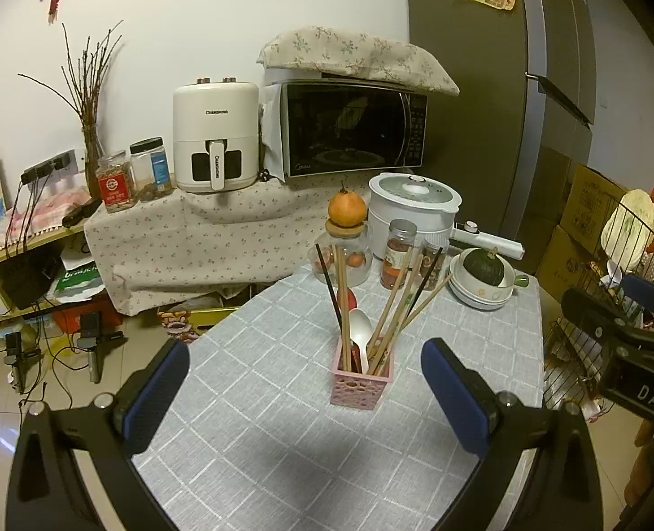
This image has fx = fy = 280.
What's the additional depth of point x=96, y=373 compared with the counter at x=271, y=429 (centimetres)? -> 22.5
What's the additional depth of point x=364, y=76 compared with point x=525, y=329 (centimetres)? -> 8.3
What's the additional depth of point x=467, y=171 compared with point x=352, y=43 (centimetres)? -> 33.4
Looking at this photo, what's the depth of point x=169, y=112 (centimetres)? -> 68.5
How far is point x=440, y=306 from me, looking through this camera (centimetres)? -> 56.4
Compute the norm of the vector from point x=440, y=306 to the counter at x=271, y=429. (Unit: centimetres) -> 42.2
